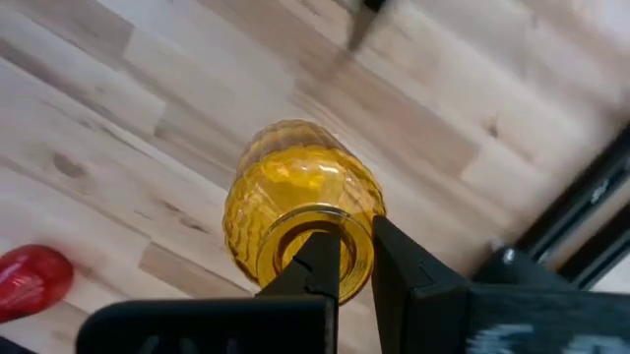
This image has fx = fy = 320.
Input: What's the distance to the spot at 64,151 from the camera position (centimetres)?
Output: 30.4 cm.
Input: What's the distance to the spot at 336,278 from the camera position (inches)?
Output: 2.8 in.
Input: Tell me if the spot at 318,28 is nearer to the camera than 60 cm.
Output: Yep.
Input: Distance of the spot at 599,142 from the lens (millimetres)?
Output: 275 mm.
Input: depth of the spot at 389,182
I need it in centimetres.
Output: 29.7 cm.
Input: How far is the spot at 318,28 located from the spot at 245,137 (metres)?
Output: 0.112 m.
